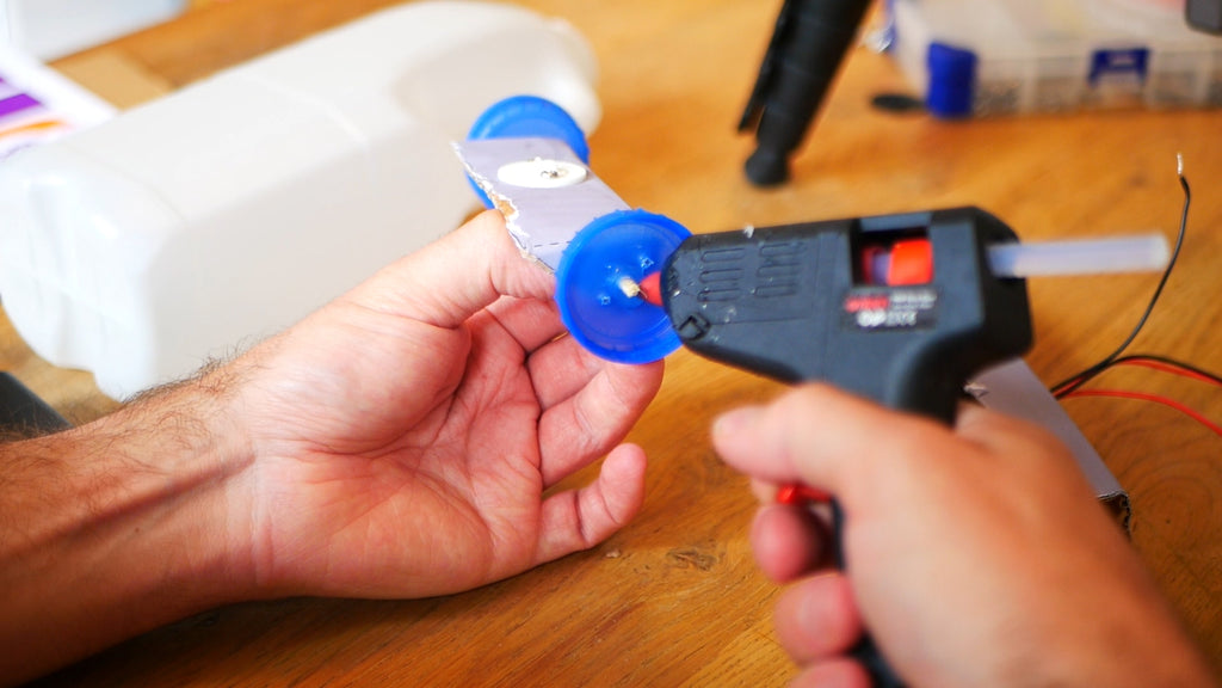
Teleop here, how wide is the blue bottle cap at 605,292 so I can set the jaws? Roughly is fine. Answer: 4 cm.
Tell me: the blue bottle cap at 605,292 or the black wire at 1146,315, which is nearer the camera? Answer: The blue bottle cap.
